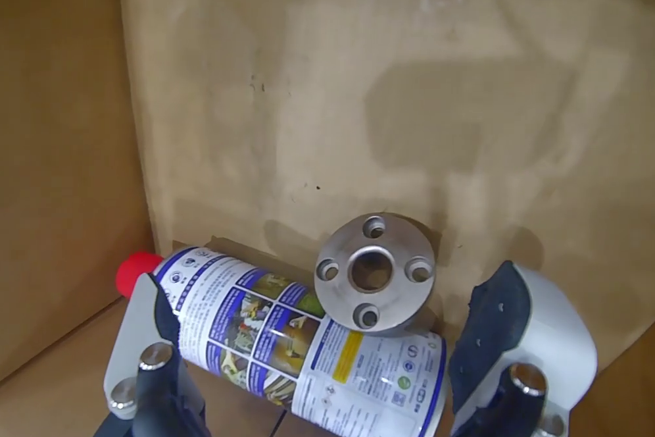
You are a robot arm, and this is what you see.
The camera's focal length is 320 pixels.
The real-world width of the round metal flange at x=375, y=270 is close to 5 centimeters.
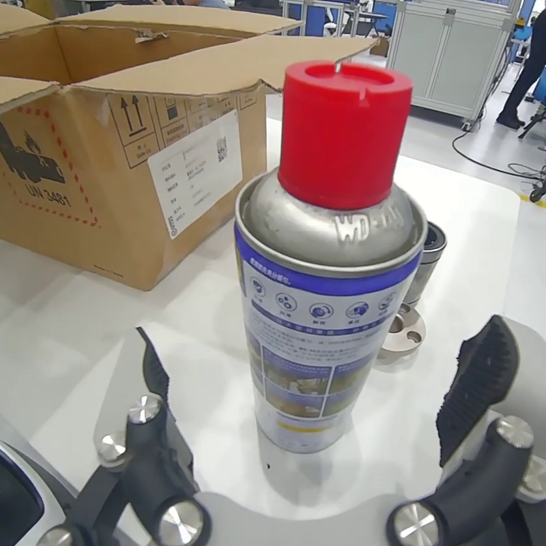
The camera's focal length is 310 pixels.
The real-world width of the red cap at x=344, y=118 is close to 3 centimeters.
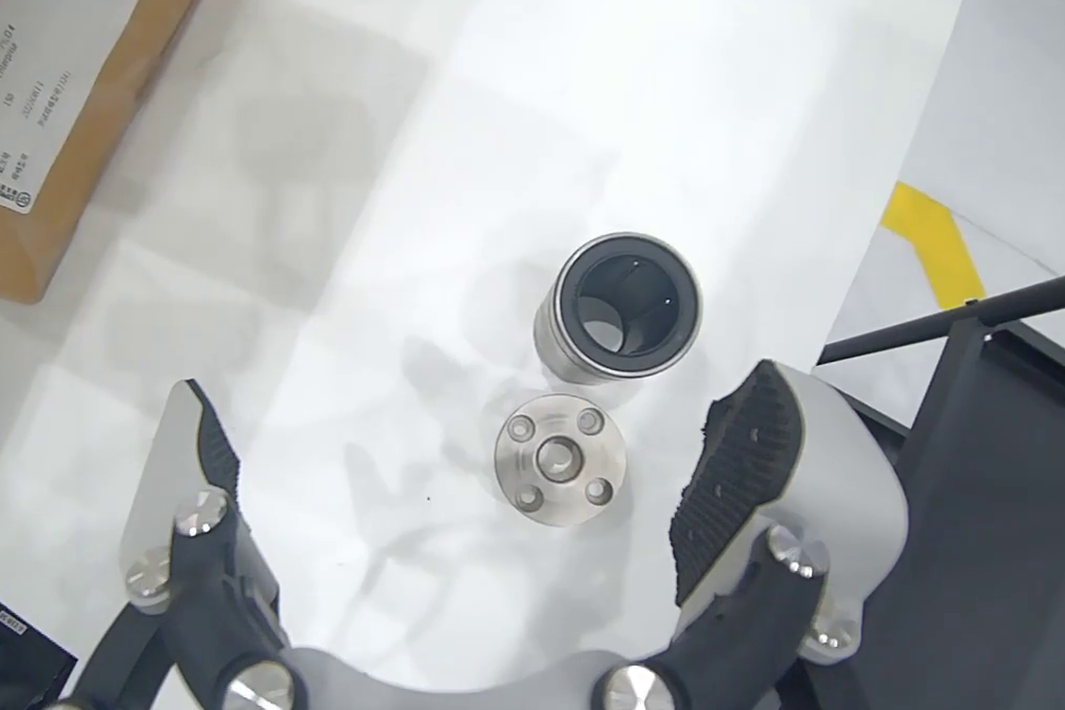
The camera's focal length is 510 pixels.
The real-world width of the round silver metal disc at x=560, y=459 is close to 6 centimeters.
